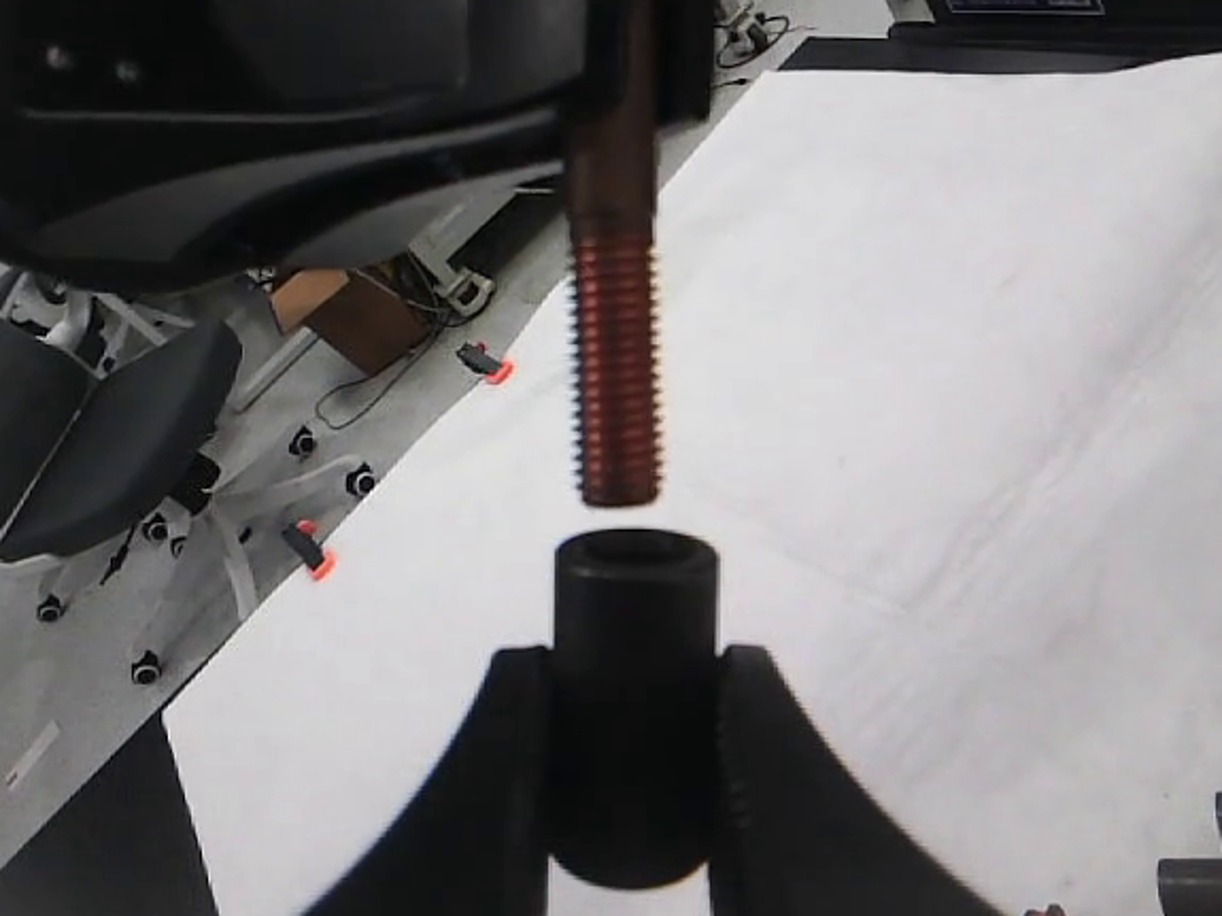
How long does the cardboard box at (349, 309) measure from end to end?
29.3 centimetres
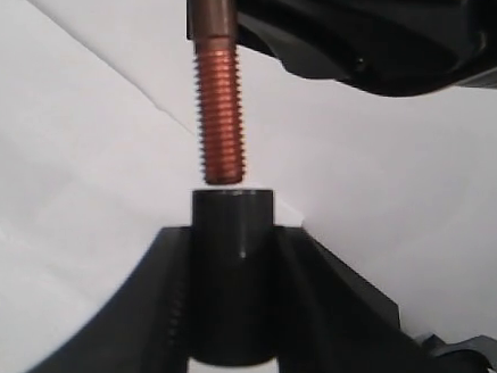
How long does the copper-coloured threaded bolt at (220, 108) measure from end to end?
2.8 centimetres
